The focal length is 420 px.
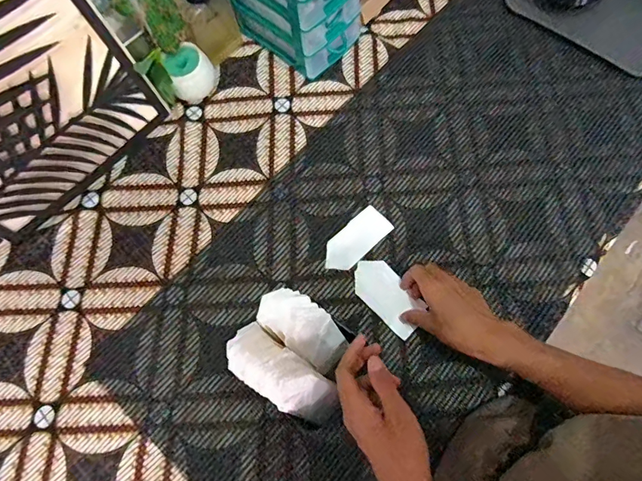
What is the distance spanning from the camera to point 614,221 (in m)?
0.587

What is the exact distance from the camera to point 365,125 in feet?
2.247

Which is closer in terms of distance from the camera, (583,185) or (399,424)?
(399,424)

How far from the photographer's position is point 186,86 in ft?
2.252

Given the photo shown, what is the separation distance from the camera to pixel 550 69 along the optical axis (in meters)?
0.681

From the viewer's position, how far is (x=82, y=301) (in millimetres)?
626

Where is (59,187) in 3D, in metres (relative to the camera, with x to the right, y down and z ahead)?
(-0.384, -0.079, 0.663)

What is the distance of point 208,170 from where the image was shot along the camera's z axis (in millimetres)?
680

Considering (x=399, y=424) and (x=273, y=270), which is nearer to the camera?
(x=399, y=424)

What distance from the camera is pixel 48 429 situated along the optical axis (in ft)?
1.871

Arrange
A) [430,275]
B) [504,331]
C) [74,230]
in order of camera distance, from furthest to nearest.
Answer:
[74,230] > [430,275] > [504,331]

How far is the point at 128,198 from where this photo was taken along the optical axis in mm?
674

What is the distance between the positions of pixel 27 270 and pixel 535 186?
75.5 centimetres

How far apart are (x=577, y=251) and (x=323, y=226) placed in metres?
0.368

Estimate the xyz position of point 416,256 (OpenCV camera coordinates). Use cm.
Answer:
(13.8, 2.3, 60.2)

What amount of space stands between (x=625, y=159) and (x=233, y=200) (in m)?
0.601

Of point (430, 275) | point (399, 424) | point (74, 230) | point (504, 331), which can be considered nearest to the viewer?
point (399, 424)

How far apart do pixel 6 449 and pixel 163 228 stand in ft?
1.093

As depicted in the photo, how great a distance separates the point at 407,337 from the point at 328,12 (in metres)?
0.488

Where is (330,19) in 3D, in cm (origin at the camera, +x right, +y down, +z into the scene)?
(1.6, -33.8, 65.1)

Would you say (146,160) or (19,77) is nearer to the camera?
(19,77)

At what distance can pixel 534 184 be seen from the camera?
623 millimetres

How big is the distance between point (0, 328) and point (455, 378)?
62.1 cm
